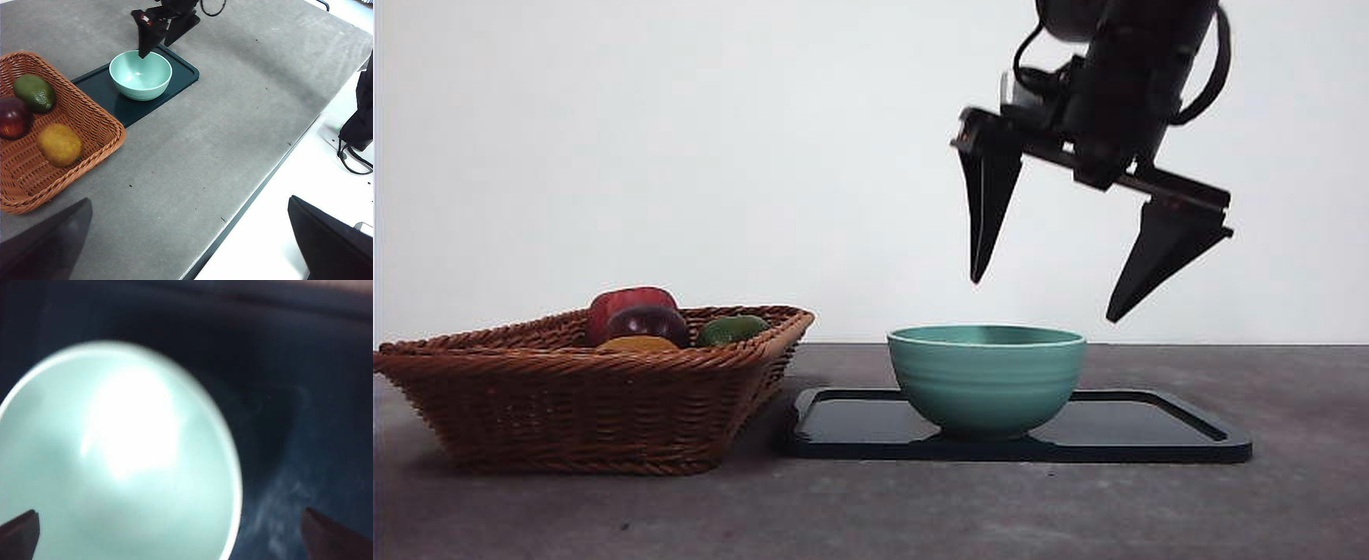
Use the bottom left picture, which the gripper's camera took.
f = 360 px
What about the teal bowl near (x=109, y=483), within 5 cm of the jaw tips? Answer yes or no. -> No
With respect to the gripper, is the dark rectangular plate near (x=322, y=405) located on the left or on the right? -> Right
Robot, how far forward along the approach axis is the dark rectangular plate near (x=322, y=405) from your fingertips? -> 6.8 cm
